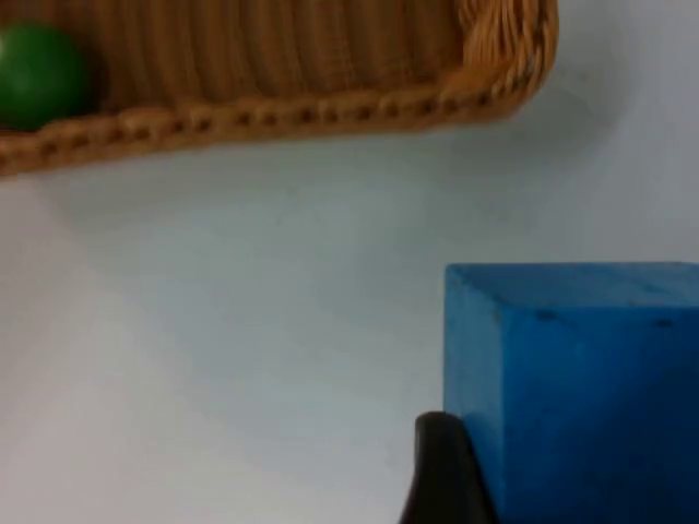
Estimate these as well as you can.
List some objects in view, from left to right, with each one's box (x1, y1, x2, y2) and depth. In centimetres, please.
- brown wicker basket: [0, 0, 558, 175]; 31.0 cm
- green ball: [0, 23, 92, 131]; 27.4 cm

